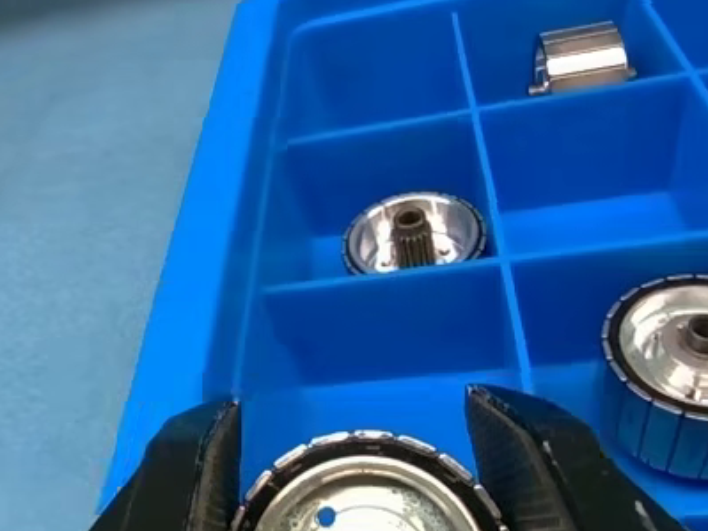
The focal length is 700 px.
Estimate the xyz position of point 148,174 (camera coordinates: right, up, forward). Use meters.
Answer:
(-0.090, 0.040, 0.306)

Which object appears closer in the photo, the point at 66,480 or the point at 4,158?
the point at 66,480

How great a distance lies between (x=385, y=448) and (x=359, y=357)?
0.239 feet

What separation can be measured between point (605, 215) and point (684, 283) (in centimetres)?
5.3

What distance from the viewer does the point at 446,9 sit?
8.39 inches

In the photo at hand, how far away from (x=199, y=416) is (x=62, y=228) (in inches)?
8.65

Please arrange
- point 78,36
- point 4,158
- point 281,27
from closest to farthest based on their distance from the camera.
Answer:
point 281,27, point 4,158, point 78,36

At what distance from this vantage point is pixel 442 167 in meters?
0.198

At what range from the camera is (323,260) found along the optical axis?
0.207 metres

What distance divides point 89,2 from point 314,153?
0.347m

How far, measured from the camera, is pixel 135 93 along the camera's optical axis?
364mm

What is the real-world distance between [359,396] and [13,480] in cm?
11.1

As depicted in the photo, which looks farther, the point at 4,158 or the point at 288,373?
the point at 4,158

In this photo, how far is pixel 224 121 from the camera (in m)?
0.180

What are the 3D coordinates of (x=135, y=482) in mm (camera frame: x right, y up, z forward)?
(-25, -25, 77)

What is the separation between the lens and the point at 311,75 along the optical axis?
228 millimetres

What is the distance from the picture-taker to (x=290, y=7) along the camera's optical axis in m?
0.220

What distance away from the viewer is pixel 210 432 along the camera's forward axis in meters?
0.091

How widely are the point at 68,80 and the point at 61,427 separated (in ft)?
0.812

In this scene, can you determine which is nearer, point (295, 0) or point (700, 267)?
point (700, 267)

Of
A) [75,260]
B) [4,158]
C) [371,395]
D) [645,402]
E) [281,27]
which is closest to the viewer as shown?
[645,402]

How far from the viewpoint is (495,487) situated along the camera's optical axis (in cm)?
9.9

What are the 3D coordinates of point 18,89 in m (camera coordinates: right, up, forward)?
(-0.193, 0.102, 0.396)
